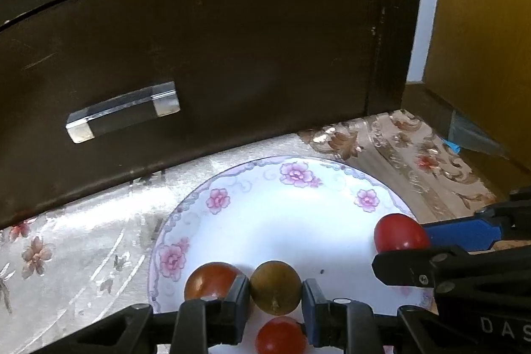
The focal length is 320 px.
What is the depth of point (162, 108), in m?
0.212
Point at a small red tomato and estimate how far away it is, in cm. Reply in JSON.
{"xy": [397, 231], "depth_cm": 15.8}
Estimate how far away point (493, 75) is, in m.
0.543
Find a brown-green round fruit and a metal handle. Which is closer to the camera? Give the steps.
Brown-green round fruit: at (275, 281), depth ≈ 14.5 cm
Metal handle: at (153, 102), depth ≈ 20.5 cm
Depths: 14.5 < 20.5
Answer: brown-green round fruit
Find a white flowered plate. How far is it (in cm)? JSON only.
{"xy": [310, 214], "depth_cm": 23.6}
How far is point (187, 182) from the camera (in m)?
0.260
